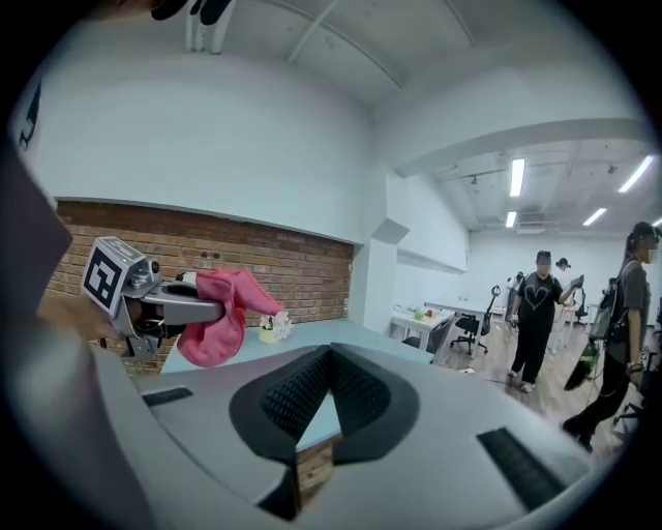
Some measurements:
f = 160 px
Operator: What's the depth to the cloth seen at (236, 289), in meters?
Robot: 0.173 meters.
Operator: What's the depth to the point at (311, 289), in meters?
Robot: 1.165 meters.
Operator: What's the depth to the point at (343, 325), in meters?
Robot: 1.143 meters.
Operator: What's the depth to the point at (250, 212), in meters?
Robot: 0.780 meters.
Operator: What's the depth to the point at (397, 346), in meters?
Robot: 0.820 meters.
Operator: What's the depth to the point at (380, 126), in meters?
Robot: 1.307 meters.
